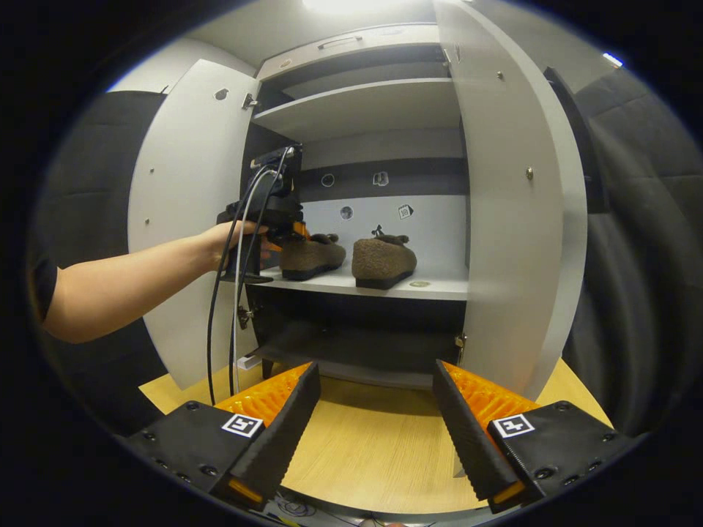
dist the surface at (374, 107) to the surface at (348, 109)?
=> Straight line: 64 millimeters.
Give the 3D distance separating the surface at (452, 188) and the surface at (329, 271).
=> Best guess: 435 millimeters.
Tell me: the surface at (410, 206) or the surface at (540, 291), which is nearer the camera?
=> That would be the surface at (540, 291).
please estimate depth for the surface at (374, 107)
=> 460 millimeters or so.
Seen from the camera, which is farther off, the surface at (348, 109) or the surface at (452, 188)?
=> The surface at (452, 188), by depth.
